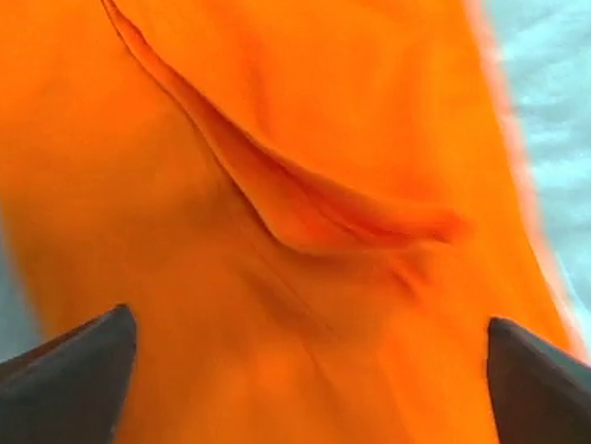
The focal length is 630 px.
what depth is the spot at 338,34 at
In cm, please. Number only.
22.2
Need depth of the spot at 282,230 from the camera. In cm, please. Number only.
20.7
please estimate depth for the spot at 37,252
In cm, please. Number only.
18.0
